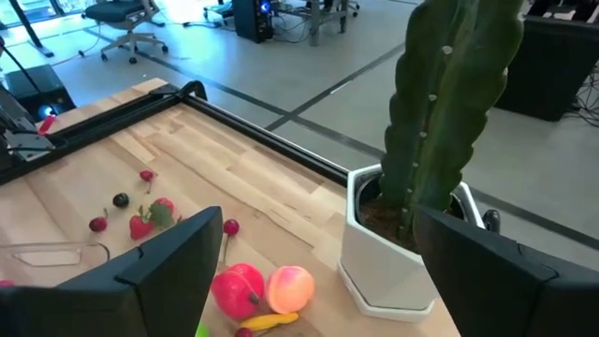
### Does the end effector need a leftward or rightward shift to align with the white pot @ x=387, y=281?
Right

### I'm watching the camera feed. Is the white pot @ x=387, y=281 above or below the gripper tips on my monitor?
Below

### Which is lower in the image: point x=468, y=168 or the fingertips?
The fingertips

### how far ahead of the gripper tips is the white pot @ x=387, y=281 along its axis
0.15 m

